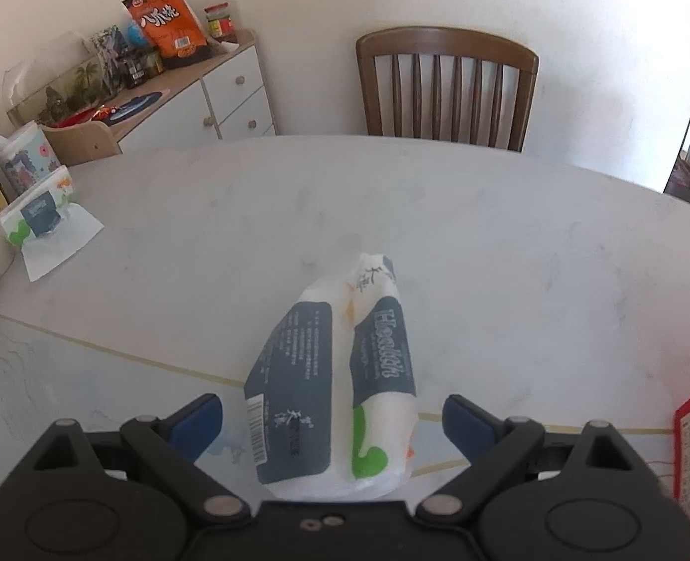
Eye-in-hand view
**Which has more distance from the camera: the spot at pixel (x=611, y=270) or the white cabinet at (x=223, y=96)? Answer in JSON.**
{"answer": "white cabinet at (x=223, y=96)"}

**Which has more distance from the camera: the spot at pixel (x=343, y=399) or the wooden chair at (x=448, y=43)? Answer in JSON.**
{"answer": "wooden chair at (x=448, y=43)"}

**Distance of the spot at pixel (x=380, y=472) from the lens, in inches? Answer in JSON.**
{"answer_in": 4.4}

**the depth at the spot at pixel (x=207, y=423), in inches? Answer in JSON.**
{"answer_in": 4.1}

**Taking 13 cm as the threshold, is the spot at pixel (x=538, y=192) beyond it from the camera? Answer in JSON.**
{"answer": true}

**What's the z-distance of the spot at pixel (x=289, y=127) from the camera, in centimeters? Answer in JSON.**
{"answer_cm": 108.8}

